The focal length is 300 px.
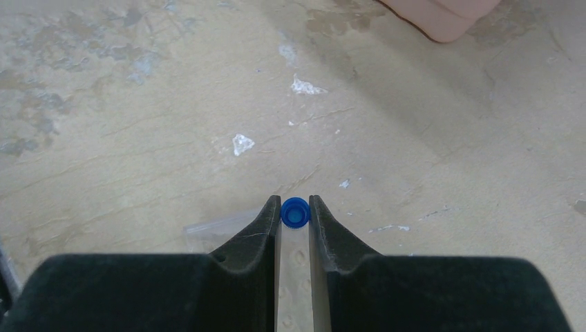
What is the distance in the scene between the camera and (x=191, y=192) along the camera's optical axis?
0.732 feet

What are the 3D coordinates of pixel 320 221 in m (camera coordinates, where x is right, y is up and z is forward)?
(0.008, -0.018, 0.107)

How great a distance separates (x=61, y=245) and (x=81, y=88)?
12.4 centimetres

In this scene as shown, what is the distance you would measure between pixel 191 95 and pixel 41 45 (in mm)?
138

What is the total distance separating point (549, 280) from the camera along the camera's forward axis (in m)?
0.22

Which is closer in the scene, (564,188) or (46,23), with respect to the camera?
(564,188)

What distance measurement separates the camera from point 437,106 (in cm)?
25.0

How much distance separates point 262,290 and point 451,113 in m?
0.24

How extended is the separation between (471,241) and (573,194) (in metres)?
0.10

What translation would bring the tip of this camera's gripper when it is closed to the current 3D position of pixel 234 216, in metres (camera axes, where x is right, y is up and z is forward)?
(-0.045, -0.018, 0.070)

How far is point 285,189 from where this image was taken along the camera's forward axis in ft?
0.74

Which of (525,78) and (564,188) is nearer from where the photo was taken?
(564,188)

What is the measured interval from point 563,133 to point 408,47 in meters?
0.15

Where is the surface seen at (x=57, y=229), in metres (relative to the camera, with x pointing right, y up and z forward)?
(-0.173, -0.042, 0.212)

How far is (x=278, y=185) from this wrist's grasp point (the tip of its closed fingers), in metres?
0.08

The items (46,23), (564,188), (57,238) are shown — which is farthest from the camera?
(46,23)

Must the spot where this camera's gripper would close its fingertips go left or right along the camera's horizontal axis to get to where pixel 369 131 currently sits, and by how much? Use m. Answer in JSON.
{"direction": "right", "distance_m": 0.058}

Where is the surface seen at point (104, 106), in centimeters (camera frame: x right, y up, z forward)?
(-15.6, 5.2, 23.8)

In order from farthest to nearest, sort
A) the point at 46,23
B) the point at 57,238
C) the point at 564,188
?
the point at 46,23 → the point at 564,188 → the point at 57,238

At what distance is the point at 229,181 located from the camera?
22.6 centimetres

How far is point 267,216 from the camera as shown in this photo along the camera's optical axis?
0.367 ft

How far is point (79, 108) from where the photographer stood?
0.24 m

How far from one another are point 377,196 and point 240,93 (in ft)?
0.45

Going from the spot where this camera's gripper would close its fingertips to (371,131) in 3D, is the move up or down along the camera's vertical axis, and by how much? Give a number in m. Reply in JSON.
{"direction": "up", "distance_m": 0.047}

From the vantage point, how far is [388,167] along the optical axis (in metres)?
0.23

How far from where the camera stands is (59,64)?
0.25 meters

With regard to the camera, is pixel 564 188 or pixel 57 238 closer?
pixel 57 238
